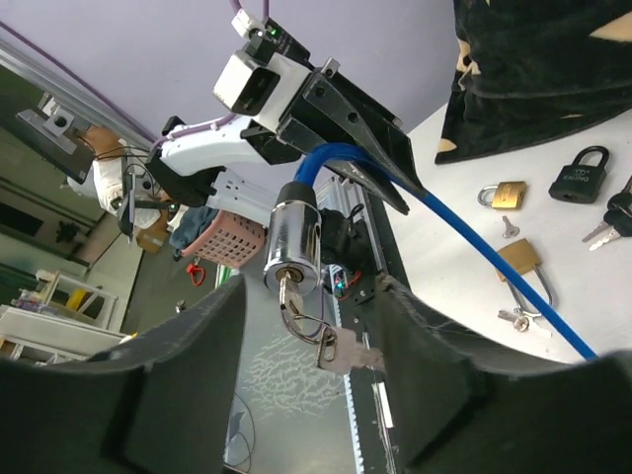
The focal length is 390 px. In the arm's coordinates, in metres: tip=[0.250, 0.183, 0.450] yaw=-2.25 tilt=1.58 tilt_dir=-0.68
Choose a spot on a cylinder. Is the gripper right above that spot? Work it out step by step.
Cylinder: at (292, 254)
Spot straight below the gripper: (602, 450)
Gap right in the picture ≈ -0.004 m
Gap up in the picture ≈ 0.012 m
Picture right, in the arm's axes = (cos(yaw), sin(yaw)) = (cos(-2.25), sin(-2.25)) = (-0.628, -0.778)
Picture up, in the arm's axes = (-sin(yaw), cos(yaw)) = (0.778, -0.628)
Move = gap right * picture right + gap up * picture up = -0.004 * (-0.628, -0.778) + 0.012 * (0.778, -0.628) = (0.012, -0.004) m
New position = tip + move = (0.250, 0.183) + (0.012, -0.004) = (0.262, 0.179) m
Length of the move = sqrt(0.012^2 + (-0.004)^2) = 0.013 m
Lined up (within 0.02 m)? 0.013 < 0.02, so yes
